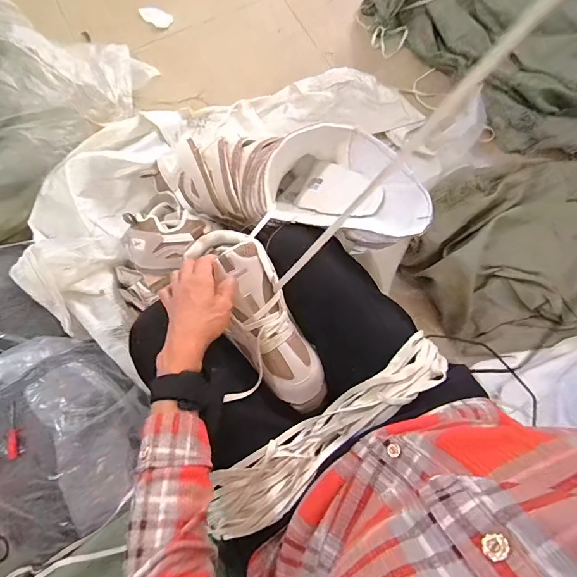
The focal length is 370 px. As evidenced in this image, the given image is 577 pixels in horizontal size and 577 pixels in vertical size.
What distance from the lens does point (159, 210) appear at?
0.61 metres

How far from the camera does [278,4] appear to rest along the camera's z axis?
1122 mm

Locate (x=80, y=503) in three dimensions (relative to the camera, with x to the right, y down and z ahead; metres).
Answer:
(-0.330, 0.341, 0.566)

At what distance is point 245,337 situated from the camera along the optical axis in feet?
1.52

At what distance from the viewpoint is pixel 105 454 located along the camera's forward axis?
1.971ft

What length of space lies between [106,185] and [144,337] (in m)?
0.47

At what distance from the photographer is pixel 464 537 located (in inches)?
7.66

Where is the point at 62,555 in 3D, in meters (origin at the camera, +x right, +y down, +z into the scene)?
(-0.356, 0.420, 0.559)

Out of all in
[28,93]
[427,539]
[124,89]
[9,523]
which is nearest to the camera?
[427,539]

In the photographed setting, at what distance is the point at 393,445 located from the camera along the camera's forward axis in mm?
327

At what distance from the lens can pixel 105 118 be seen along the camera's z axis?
926 mm

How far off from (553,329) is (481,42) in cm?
73.8

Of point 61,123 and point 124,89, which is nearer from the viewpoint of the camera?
point 61,123

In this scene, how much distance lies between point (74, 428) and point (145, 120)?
67.6 centimetres

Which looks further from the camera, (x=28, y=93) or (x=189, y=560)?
(x=28, y=93)

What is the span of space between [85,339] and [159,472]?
53.4 cm

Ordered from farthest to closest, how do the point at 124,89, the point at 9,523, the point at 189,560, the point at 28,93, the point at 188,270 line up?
1. the point at 124,89
2. the point at 28,93
3. the point at 9,523
4. the point at 188,270
5. the point at 189,560

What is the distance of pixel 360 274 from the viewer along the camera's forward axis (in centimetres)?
51.1

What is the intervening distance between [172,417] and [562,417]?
0.83 metres

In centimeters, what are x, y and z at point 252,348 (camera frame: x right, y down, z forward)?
(-4.6, 7.6, 46.5)

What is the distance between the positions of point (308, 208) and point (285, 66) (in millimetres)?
715

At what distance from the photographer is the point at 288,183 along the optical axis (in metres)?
0.66

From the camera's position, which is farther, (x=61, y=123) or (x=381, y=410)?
(x=61, y=123)
